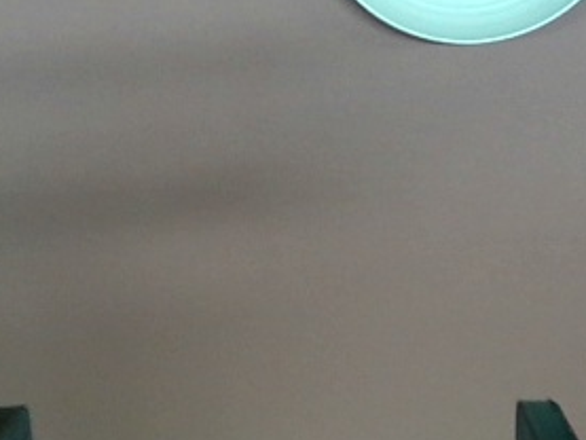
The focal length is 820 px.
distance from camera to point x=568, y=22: 22.5 in.
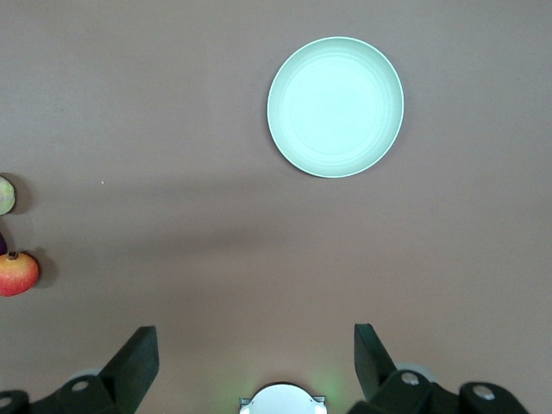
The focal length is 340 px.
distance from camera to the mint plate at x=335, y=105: 22.3 in.
